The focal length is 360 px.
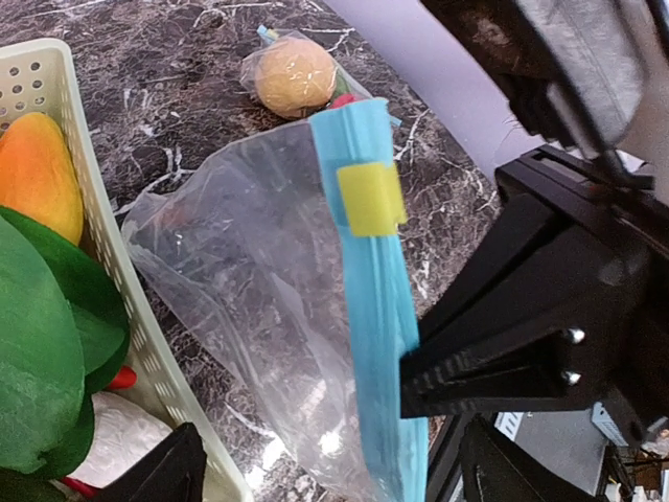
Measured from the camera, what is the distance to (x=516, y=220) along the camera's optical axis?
96 mm

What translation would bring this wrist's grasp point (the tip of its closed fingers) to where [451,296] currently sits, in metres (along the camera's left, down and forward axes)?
(-0.034, -0.041, 0.006)

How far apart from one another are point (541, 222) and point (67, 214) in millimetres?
216

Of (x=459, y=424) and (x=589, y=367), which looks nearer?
(x=589, y=367)

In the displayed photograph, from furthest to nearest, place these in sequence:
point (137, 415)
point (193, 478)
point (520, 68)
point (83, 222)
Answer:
1. point (83, 222)
2. point (137, 415)
3. point (193, 478)
4. point (520, 68)

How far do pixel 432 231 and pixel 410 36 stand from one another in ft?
1.14

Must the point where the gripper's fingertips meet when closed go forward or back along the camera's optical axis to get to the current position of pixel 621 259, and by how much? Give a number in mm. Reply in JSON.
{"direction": "back", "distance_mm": 29}

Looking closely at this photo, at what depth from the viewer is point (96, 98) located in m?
0.24

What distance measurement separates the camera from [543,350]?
10.3 cm

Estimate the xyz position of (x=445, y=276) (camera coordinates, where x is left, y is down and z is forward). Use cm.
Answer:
(-13.4, 2.7, 38.4)

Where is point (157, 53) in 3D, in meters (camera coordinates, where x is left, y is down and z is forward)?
(0.163, -0.193, 0.286)

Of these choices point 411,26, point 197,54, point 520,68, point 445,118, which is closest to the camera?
point 520,68

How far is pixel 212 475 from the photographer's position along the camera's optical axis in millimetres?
148

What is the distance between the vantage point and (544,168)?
0.347ft

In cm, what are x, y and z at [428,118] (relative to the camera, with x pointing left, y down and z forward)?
(-15.2, -19.8, 49.2)

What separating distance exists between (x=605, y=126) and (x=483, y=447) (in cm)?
7.8

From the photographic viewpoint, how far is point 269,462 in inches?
8.68

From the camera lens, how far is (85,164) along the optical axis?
0.15 m

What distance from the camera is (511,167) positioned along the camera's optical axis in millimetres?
115

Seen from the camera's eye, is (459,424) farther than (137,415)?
Yes

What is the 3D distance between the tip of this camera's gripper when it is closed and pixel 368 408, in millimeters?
15

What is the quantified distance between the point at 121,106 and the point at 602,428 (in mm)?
874

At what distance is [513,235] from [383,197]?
4.9cm

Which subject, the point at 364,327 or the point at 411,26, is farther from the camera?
the point at 411,26

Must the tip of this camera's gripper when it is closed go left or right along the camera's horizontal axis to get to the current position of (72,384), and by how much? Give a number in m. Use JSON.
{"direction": "left", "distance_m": 0.085}

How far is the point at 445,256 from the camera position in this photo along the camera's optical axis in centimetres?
39.5

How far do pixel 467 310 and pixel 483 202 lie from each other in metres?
0.45
